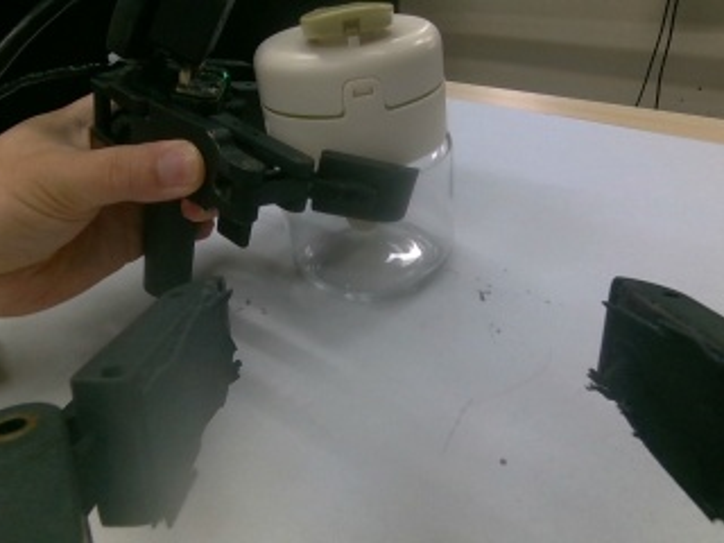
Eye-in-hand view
### Give me the depth of the point at [720, 229]. In inches, please. Format: JSON
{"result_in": 10.0}

### The point at [211, 435] is how far from the point at [589, 87] in inches? Format: JSON
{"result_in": 58.4}

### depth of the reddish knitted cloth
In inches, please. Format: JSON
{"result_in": null}

### At which pixel can you see a jar, and how far away, in inches? Format: JSON
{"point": [367, 116], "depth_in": 7.3}

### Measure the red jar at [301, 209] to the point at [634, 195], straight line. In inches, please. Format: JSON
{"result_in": null}

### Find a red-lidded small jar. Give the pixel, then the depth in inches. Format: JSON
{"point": null, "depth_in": null}

